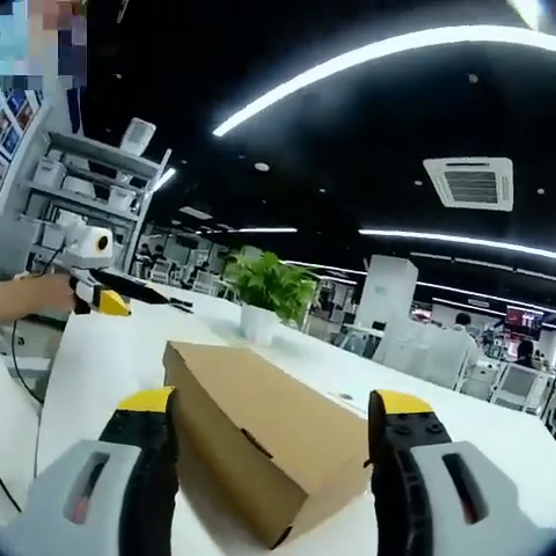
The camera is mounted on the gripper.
Question: Using the brown cardboard shoe box at 282,448 as the origin, is the green plant up or down along the image's vertical axis?
(A) up
(B) down
Answer: A

Question: For grasp planning: is the width of the green plant more than 3 inches?
(A) No
(B) Yes
Answer: B

Question: Relative to the green plant, is the brown cardboard shoe box at 282,448 closer to or farther from the camera?
(A) farther
(B) closer
Answer: B

